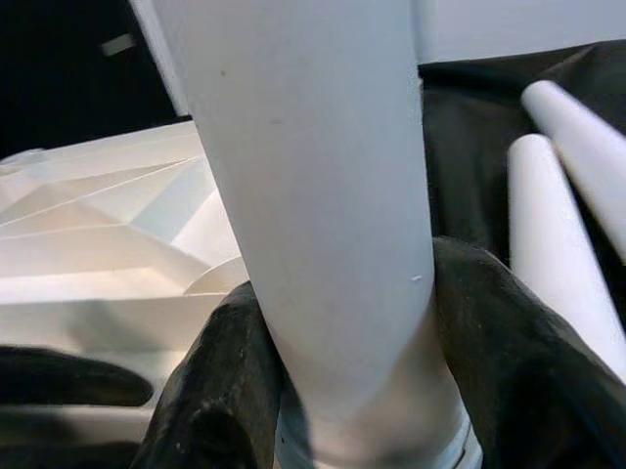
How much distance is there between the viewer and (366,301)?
0.213 feet

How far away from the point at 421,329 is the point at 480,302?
1.3cm

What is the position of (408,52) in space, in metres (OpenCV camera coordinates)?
(0.014, -0.027, 0.060)

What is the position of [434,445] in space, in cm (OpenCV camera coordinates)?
(2.4, 4.4, 8.0)

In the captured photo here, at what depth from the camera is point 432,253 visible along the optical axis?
76mm

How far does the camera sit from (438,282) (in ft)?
0.246

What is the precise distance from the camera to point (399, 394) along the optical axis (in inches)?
2.94

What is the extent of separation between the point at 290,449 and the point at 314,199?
2.28 inches

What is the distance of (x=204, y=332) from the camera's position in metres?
0.069

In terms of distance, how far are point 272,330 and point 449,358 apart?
33 millimetres

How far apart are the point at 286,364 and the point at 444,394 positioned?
0.033m

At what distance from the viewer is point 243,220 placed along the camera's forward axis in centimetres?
6.5

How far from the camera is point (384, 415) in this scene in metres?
0.075

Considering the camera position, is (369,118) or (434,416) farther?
(434,416)

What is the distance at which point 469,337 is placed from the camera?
6.5 cm

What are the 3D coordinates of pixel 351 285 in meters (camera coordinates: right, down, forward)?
(0.006, 0.009, 0.064)

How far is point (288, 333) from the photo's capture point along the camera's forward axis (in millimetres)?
70

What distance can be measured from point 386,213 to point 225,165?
2.6 cm

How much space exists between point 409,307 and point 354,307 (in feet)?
0.036
